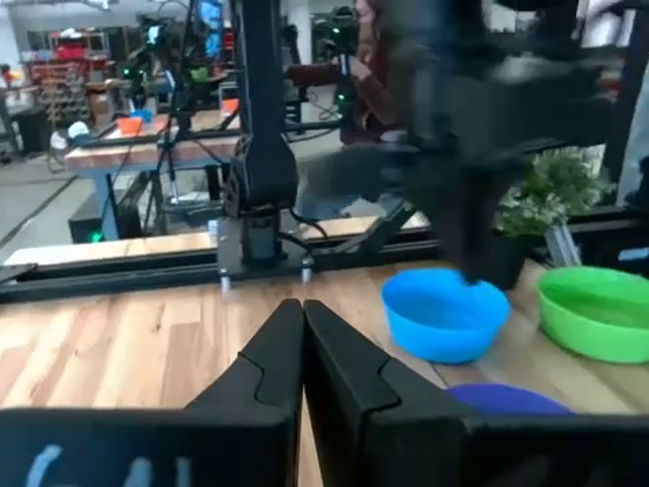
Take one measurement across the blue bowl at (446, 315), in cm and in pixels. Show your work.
Actual span ≈ 11.4 cm
Edge pixels: (382, 295), (496, 334)
Span in pixels = √((496 − 382)² + (334 − 295)²) = 120 px
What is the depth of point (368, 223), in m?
0.72
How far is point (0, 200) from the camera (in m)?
4.34
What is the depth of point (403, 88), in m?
0.26
